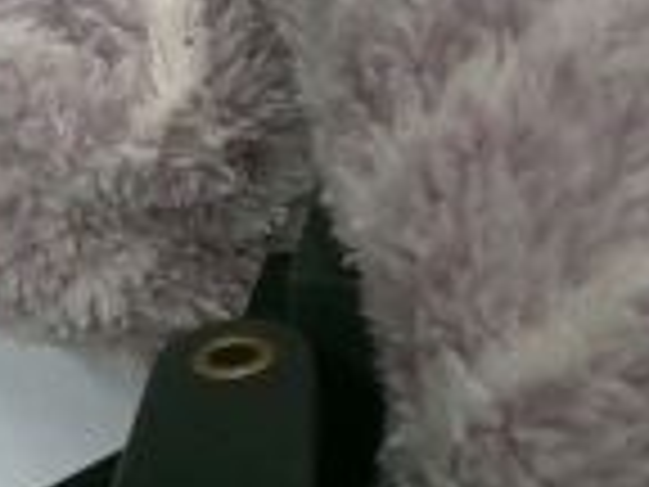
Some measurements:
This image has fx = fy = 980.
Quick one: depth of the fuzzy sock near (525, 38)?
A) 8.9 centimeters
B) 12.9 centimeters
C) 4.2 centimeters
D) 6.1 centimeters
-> D)
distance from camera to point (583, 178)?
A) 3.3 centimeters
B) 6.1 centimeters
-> B)
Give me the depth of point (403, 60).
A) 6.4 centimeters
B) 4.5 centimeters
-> A)
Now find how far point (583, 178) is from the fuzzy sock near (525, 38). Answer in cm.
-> 1.0 centimeters.
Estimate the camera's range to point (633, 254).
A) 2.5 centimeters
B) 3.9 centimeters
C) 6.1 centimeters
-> C)
